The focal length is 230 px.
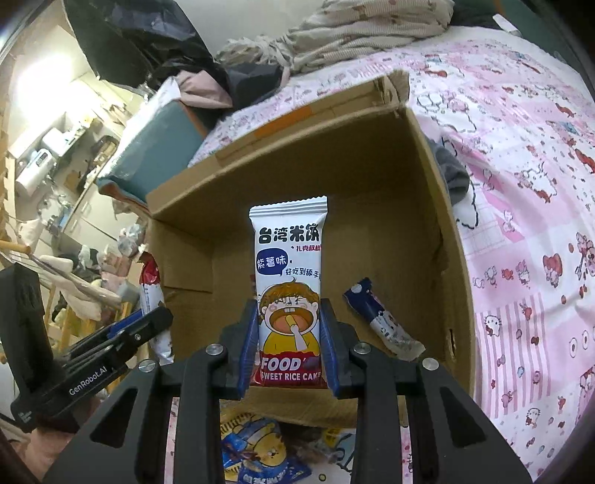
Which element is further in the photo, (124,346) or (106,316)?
(106,316)

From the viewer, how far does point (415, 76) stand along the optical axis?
321 mm

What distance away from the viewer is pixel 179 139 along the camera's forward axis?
0.625 meters

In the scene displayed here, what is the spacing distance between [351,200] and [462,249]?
0.147m

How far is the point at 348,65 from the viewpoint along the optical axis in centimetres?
51.4

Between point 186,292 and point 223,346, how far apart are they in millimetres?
209

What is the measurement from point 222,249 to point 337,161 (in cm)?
19.8

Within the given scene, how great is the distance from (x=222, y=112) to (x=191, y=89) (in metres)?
0.176

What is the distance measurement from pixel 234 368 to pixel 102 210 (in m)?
2.732

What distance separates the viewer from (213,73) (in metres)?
0.729

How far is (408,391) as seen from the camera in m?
0.063

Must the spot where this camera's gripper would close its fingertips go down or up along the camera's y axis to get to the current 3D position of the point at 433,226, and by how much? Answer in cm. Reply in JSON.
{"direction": "up", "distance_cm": 5.2}

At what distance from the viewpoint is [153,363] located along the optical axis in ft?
0.222

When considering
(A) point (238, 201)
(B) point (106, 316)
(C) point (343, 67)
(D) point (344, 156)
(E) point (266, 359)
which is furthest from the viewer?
(B) point (106, 316)

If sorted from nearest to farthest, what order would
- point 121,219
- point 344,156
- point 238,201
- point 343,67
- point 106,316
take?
point 344,156, point 238,201, point 343,67, point 106,316, point 121,219

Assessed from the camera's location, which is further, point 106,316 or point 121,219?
point 121,219

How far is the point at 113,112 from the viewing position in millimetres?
1864

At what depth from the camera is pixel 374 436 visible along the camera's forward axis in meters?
0.041

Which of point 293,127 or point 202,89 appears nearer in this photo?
point 293,127

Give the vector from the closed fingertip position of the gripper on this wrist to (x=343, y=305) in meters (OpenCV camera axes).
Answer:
(0.050, 0.016, 0.075)

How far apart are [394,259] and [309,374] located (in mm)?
136

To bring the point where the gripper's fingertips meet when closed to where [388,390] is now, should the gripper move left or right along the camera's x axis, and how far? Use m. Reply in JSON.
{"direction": "right", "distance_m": 0.030}

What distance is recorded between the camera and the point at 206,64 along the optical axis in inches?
28.22

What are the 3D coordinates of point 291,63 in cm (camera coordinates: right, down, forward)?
(1.3, -75.0, 70.9)

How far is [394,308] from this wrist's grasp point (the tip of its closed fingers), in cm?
10.5

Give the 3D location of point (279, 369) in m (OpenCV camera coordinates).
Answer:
(-0.004, 0.058, 0.099)

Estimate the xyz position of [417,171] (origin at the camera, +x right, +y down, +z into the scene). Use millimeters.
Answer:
(99, -58, 149)
